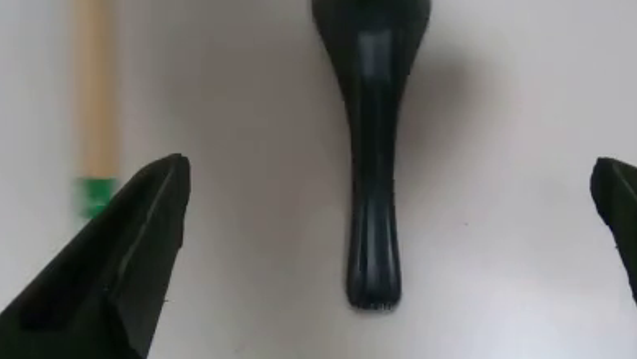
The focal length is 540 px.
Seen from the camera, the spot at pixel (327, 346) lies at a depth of 234 millimeters.
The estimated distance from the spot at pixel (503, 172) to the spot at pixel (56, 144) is 195 millimeters.
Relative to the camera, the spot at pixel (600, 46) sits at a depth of 213 millimeters.
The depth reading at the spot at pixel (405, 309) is 231 millimeters.
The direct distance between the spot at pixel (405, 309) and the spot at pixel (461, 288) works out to 26 millimeters.
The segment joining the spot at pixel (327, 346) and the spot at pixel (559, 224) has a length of 113 millimeters.
